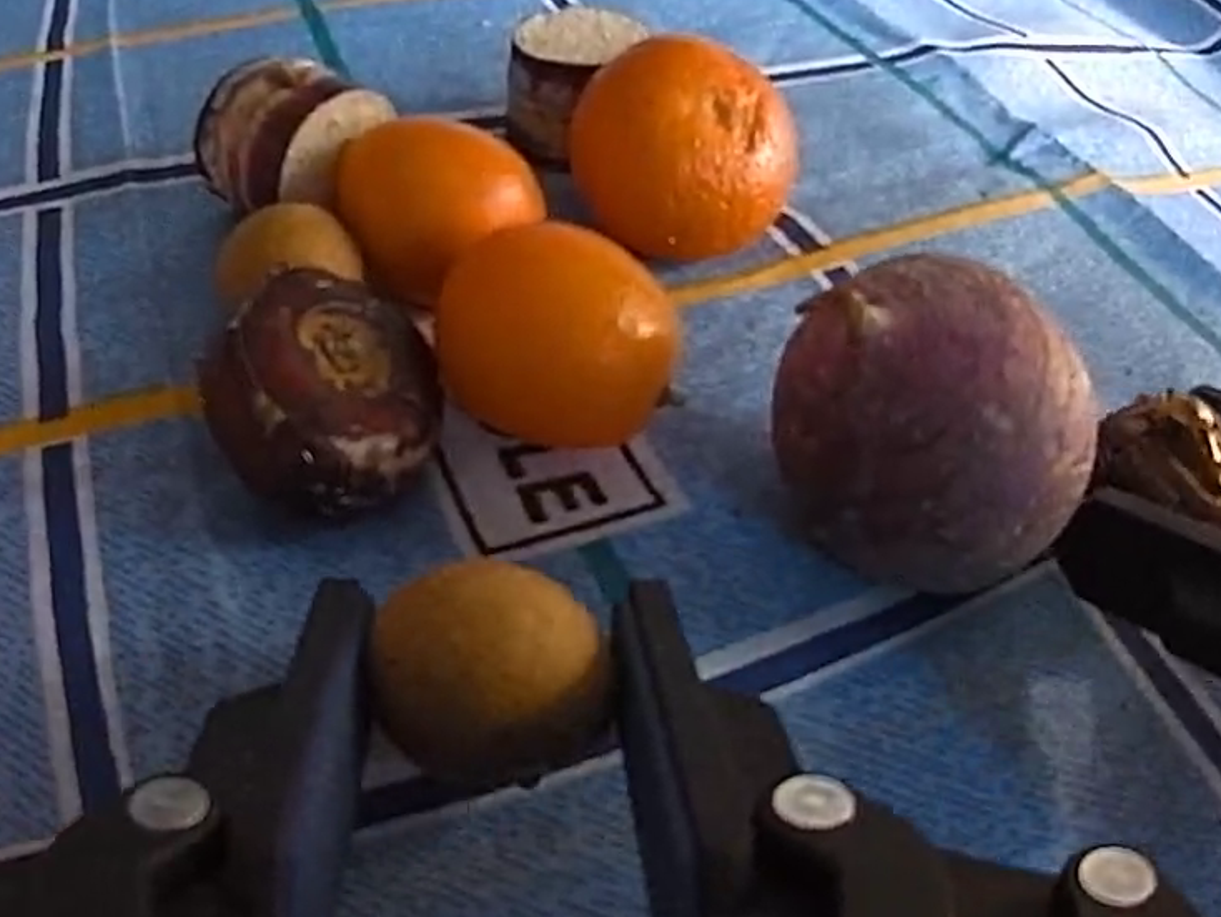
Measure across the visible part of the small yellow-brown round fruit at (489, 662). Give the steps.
True span ≈ 2.5 cm
Endpoints: (475, 560), (507, 783)
Span in pixels = sqrt((507 - 475)^2 + (783 - 560)^2) = 225 px
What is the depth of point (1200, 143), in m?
0.276
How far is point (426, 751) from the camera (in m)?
0.103
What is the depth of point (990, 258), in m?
0.212
